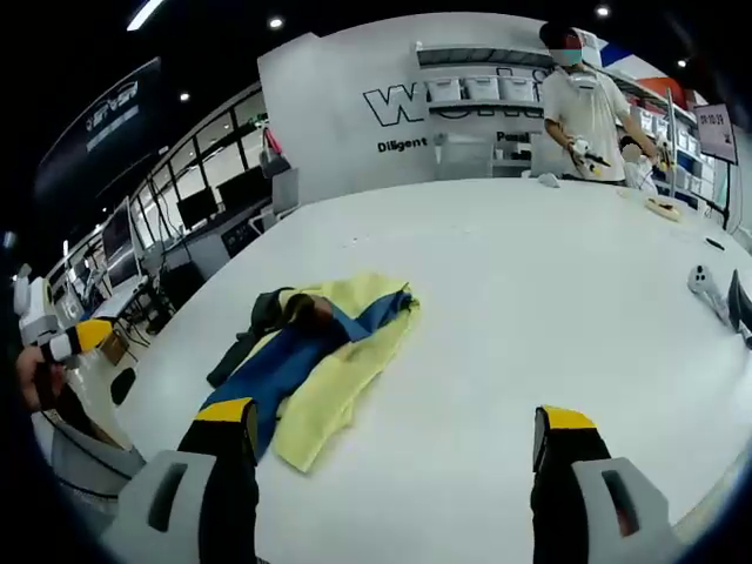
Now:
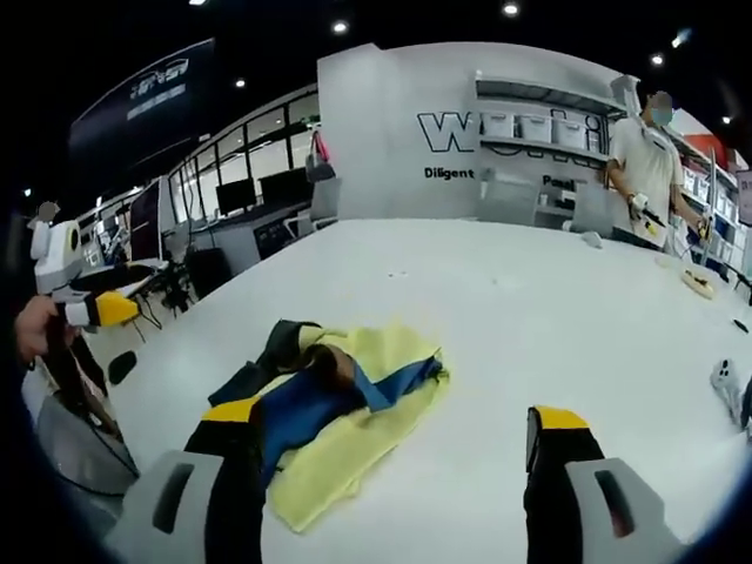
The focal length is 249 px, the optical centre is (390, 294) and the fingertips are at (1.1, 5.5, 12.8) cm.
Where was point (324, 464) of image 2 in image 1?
[317, 403]
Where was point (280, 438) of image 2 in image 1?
[274, 387]
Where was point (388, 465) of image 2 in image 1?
[376, 390]
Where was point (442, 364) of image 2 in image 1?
[411, 295]
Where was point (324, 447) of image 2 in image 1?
[315, 386]
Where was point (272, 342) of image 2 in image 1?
[256, 313]
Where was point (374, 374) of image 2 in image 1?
[351, 312]
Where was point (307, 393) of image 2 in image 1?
[293, 341]
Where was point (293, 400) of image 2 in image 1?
[282, 349]
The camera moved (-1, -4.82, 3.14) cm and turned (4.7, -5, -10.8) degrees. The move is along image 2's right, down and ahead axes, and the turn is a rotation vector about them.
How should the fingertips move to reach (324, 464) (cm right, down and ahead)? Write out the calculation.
In image 1: (317, 403)
Lens distortion: too large to triangulate
Depth ≈ 18.2 cm
Right of the camera ≈ -6.0 cm
Down from the camera ≈ 15.5 cm
Offset = (right, down, depth) - fingertips = (-6.0, 15.5, 18.2) - (1.1, 5.5, 12.8) = (-7.1, 10.0, 5.4) cm
Would the fingertips close on that exact spot? no
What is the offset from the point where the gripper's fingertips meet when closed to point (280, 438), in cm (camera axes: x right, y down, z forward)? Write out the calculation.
In image 1: (274, 387)
Lens distortion: too large to triangulate
Depth ≈ 19.0 cm
Right of the camera ≈ -10.5 cm
Down from the camera ≈ 13.7 cm
Offset = (right, down, depth) - fingertips = (-10.5, 13.7, 19.0) - (1.1, 5.5, 12.8) = (-11.6, 8.2, 6.2) cm
Would the fingertips close on that exact spot? no
